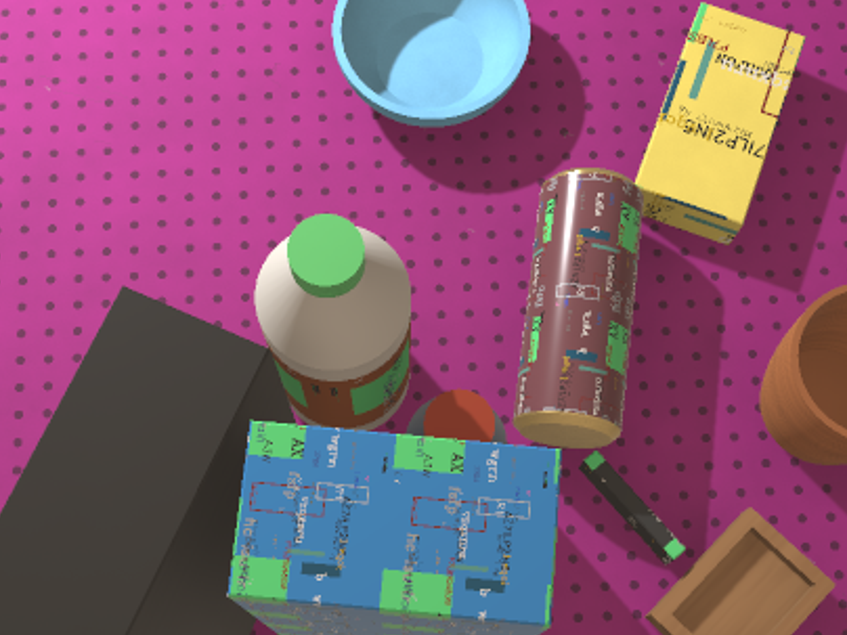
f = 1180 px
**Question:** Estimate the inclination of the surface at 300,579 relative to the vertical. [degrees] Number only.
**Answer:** 90

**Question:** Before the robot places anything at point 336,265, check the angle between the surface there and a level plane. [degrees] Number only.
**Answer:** 0

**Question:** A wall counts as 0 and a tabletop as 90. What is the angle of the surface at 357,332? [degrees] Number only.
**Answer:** 32

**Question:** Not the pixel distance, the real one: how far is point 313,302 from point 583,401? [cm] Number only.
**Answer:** 15.2

